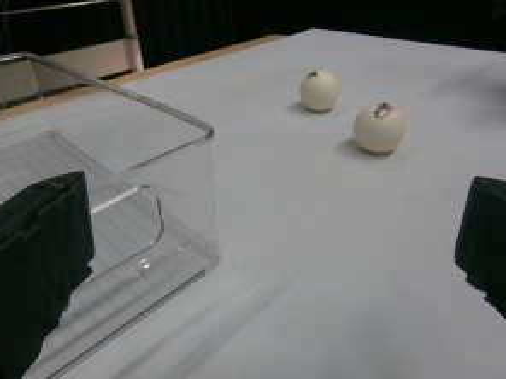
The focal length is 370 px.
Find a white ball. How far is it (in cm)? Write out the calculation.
Pixel: (320, 84)
Edges: (320, 70), (320, 110)
Apparent size = 110 - 70 = 40 px
True size ≈ 3.8 cm
Depth = focal length × true size / apparent size = 370 × 3.8 / 40 = 35.1 cm
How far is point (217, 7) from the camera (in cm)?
205.6
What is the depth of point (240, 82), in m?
0.471
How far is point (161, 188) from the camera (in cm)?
15.8
